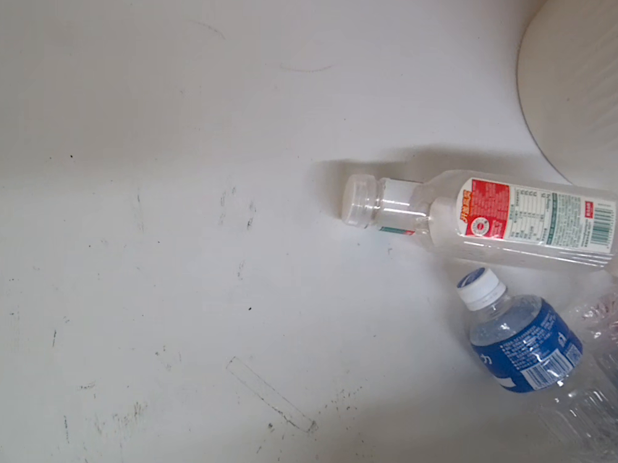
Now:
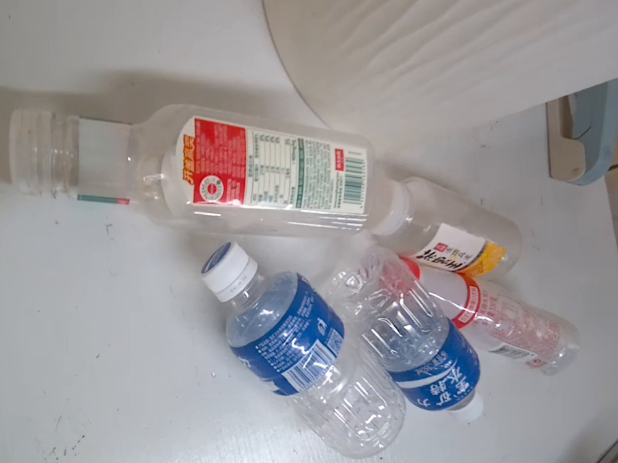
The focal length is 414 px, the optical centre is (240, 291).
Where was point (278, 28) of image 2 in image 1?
[531, 109]
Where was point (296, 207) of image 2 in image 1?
[546, 243]
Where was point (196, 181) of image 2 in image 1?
[469, 220]
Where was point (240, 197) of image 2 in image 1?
[501, 234]
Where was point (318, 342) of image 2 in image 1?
[557, 351]
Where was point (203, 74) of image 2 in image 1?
[464, 146]
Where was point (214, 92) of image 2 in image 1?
[475, 159]
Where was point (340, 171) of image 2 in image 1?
[589, 218]
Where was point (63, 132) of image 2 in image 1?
[379, 188]
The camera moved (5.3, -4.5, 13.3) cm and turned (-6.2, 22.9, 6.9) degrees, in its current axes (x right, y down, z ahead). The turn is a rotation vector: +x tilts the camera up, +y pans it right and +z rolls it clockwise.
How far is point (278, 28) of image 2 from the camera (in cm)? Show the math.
Match in image 1: (531, 109)
Lens distortion: small, but non-square pixels can throw off triangulation
Depth ≈ 30.2 cm
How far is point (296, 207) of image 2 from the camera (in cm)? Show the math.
Match in image 1: (546, 243)
Lens distortion: small
Corrected for the turn = (546, 243) rotated by (6.2, -22.9, -6.9) degrees = (335, 187)
Shift in x = 335 - 296 = 39 px
Pixels from centre = 335 - 240 = 95 px
Depth = (focal length × move right - pixels from centre × move ahead) / shift = (414 × 5.3 - 95 × 13.3) / 39 = (2194.2 - 1263.5) / 39 = 930.7 / 39 = 23.9 cm
